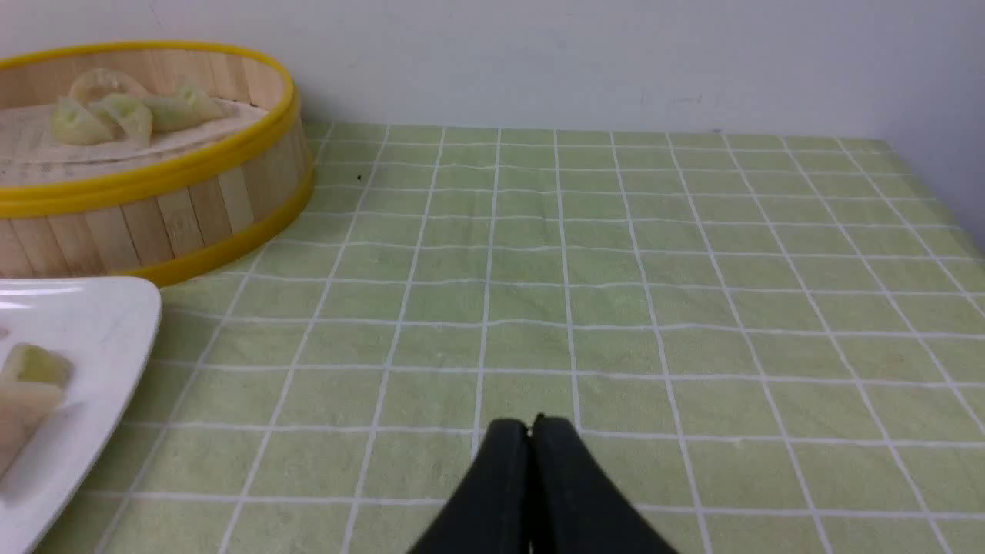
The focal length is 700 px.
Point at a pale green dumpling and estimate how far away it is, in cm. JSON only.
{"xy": [80, 129], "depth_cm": 50.2}
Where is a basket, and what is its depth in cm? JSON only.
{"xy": [155, 221], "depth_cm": 39.1}
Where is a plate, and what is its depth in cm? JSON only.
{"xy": [90, 318], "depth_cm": 36.7}
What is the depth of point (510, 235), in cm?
46.2
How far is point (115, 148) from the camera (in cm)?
49.5
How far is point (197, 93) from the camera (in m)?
0.551
